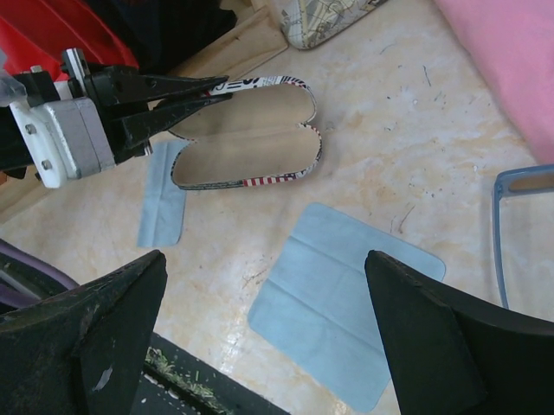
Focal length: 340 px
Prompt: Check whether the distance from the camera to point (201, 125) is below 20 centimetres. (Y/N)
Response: N

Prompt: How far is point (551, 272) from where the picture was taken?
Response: Approximately 23.8 centimetres.

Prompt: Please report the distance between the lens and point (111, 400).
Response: 9.6 centimetres.

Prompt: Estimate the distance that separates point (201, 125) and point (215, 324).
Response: Straight line: 20.4 centimetres.

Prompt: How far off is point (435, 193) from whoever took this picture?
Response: Estimated at 28.6 centimetres.

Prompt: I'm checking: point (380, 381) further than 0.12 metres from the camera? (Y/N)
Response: Y

